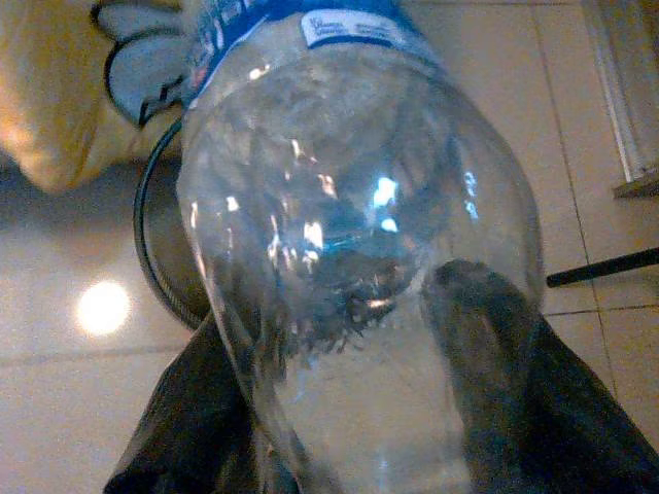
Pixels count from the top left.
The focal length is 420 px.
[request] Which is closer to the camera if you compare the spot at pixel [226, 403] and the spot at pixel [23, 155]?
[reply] The spot at pixel [226, 403]
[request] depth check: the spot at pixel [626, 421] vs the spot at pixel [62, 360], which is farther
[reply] The spot at pixel [62, 360]
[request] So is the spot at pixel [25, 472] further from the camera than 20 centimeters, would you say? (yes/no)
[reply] Yes
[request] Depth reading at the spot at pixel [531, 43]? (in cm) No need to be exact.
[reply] 86 centimeters
